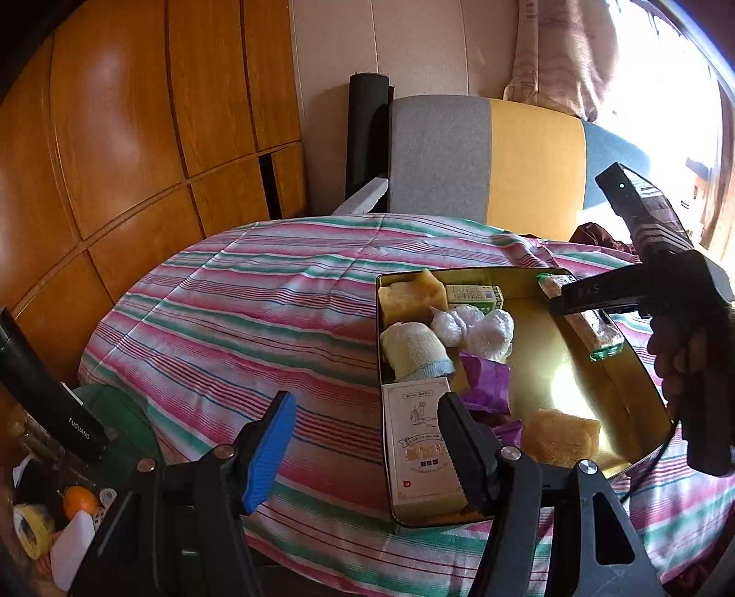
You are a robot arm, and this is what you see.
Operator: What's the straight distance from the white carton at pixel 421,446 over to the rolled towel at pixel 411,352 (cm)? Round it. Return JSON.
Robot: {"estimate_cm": 10}
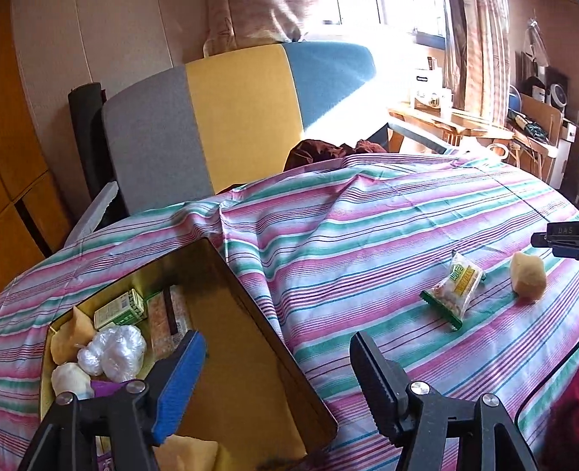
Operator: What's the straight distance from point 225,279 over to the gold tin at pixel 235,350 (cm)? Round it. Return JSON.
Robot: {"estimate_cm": 10}
